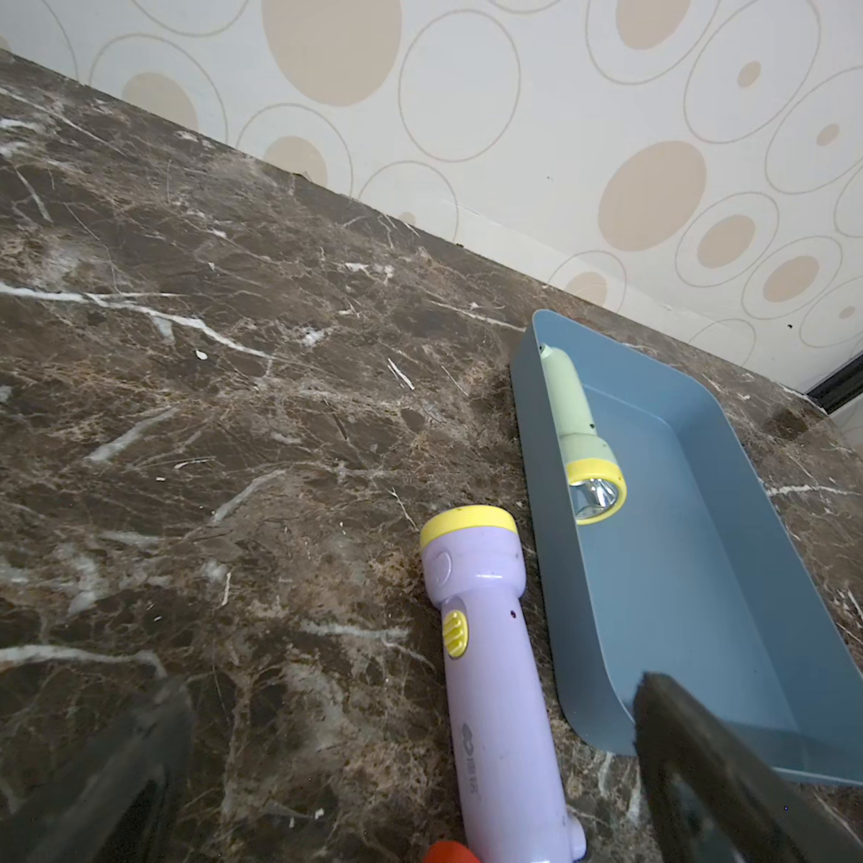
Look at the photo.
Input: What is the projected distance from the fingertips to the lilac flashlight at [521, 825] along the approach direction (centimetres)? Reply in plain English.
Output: Depth-wise, along the approach, the lilac flashlight at [521, 825] lies in front of the fingers by 2.4 centimetres.
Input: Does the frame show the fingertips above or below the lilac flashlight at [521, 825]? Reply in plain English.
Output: In the frame, the fingertips are above the lilac flashlight at [521, 825].
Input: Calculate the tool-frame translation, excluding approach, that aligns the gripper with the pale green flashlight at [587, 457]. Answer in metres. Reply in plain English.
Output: To line the gripper up with the pale green flashlight at [587, 457] in its own frame, it should move 0.099 metres to the right and 0.047 metres down.
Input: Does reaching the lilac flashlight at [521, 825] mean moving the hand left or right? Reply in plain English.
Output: Relative to the gripper, the lilac flashlight at [521, 825] is on the right.
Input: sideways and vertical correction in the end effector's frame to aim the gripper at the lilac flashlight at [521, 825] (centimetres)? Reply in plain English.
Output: Aligning the claw with the lilac flashlight at [521, 825] in the gripper frame takes 3.5 centimetres to the right and 9.0 centimetres down.
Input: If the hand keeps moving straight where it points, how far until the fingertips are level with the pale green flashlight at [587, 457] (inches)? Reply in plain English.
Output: For the fingertips to be even with the pale green flashlight at [587, 457], the arm must advance 6.9 inches.
